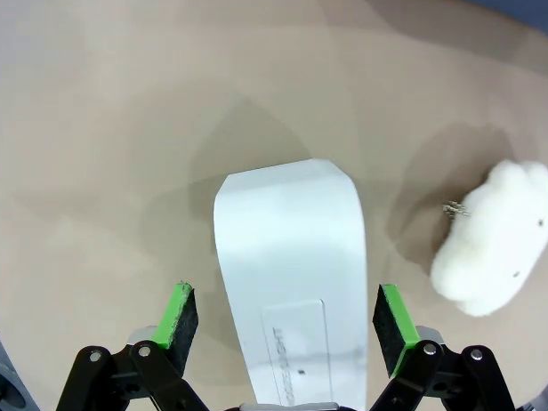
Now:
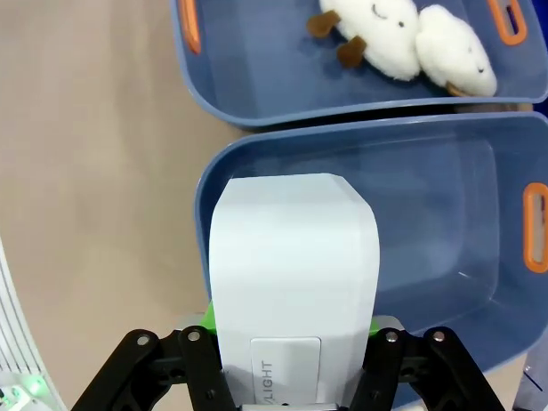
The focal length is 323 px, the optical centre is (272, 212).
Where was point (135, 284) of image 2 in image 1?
out of view
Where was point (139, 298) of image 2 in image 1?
out of view
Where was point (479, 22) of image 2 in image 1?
out of view
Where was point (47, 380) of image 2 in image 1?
out of view
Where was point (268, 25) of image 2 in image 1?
out of view
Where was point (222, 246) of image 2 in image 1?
moved
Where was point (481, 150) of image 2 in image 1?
out of view
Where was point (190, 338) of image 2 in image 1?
on the gripper
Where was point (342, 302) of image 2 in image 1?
moved
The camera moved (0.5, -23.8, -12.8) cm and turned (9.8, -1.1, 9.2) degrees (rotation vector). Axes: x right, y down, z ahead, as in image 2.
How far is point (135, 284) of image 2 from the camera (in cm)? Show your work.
Match in image 1: out of view, so can't triangulate
Depth by eye ≈ 26.4 cm
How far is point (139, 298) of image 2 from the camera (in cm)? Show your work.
Match in image 1: out of view, so can't triangulate
Depth by eye ≈ 26.6 cm
